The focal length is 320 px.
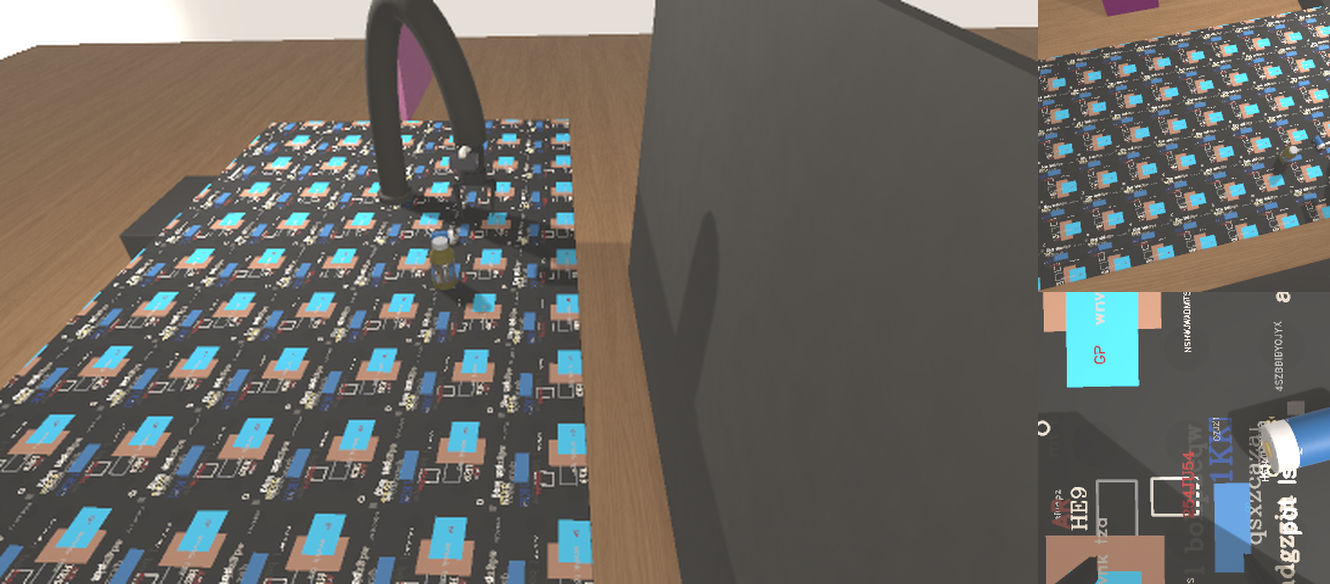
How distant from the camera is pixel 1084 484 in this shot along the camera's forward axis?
0.595ft

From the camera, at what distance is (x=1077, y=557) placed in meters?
0.18

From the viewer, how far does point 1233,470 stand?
17.9 cm

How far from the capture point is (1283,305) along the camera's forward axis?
178 millimetres

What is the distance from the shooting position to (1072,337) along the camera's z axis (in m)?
0.18

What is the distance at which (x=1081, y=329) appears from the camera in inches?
7.13

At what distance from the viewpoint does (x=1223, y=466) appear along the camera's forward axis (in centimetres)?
18.0

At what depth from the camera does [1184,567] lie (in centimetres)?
18.0

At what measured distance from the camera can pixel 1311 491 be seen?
179mm
